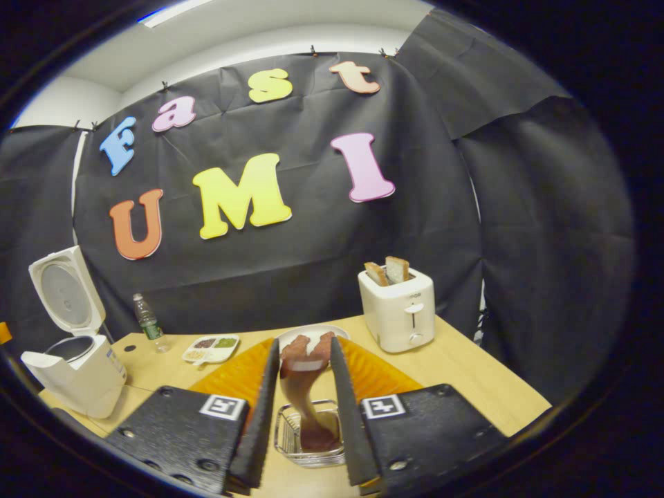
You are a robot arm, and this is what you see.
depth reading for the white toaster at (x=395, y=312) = 40.0 cm
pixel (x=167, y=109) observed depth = 62.2 cm
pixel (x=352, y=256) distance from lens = 76.7 cm
